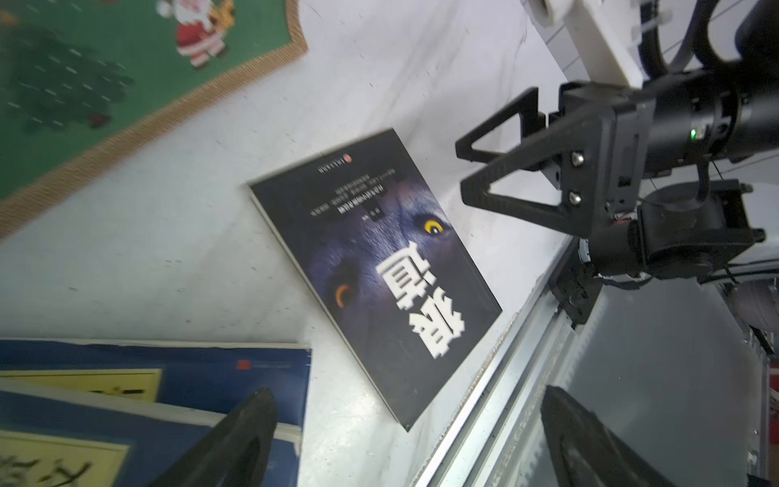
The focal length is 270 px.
Relative to the TCP, is the yellow label at pixel 90,457 off to the right?
No
How far above or below the gripper's pointing line is the yellow label at pixel 90,457 in the wrist camera image?
0.049m down relative to the gripper axis.
Find the depth of the yellow label at pixel 90,457.
Maybe 0.124m.
